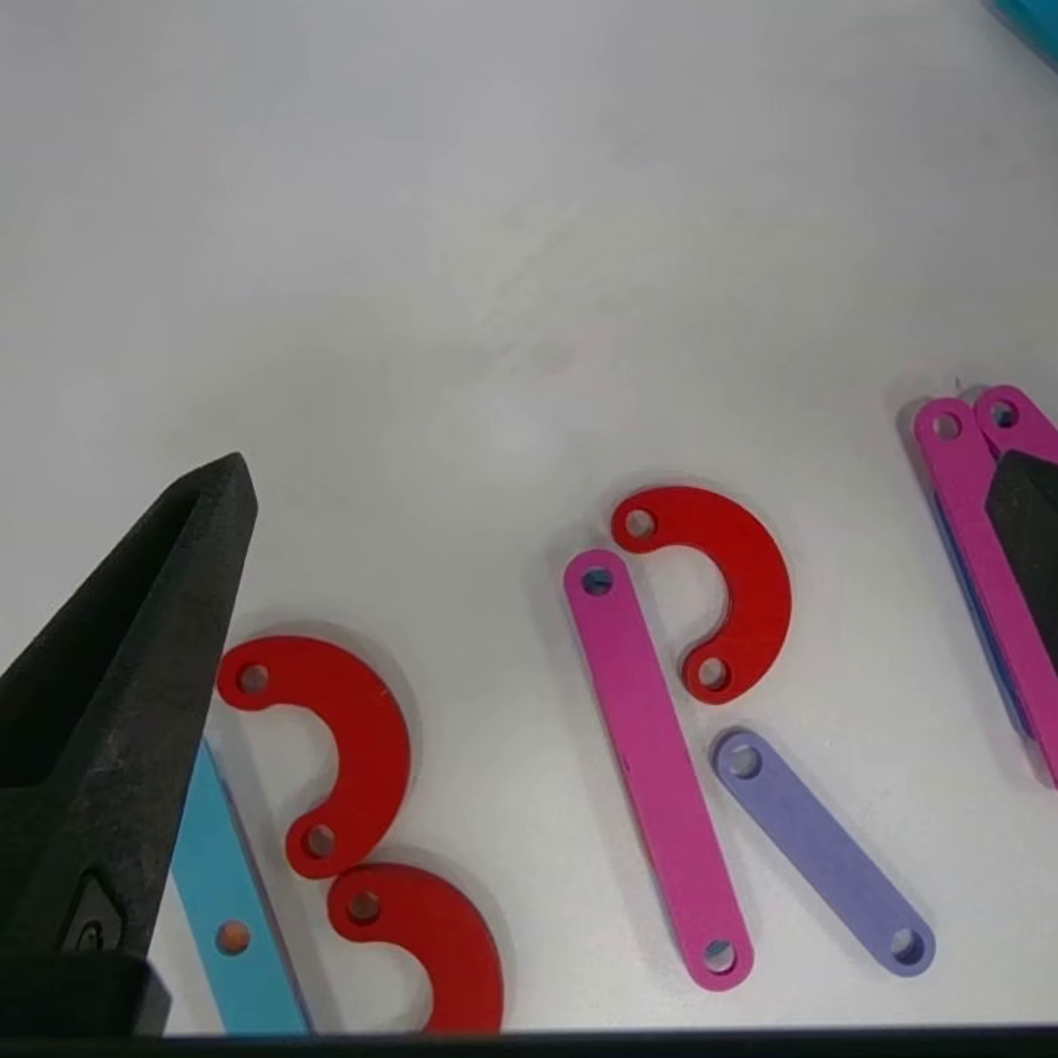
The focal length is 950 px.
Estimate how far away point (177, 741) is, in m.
0.10
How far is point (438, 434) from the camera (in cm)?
30.0
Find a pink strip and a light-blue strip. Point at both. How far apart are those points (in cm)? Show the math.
Pink strip: pixel (606, 612), depth ≈ 28.3 cm
Light-blue strip: pixel (215, 872), depth ≈ 26.1 cm
Offset across the image ≈ 13.0 cm
Depth offset = 28.3 − 26.1 = 2.2 cm
Straight-line distance = √(offset across the image² + depth offset²) = √(13.0² + 2.2²) = 13.2 cm
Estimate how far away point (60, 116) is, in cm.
31.3
